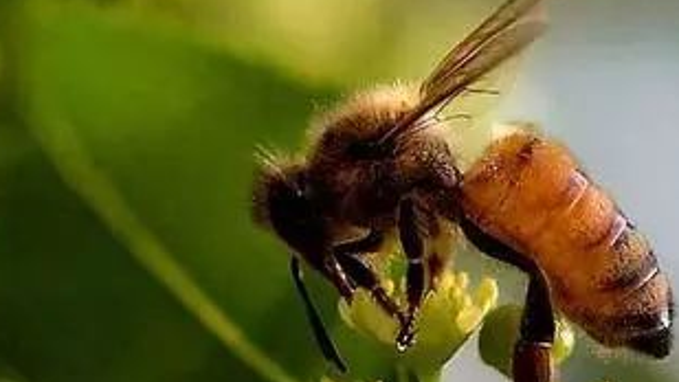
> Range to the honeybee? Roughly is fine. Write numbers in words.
nine centimetres
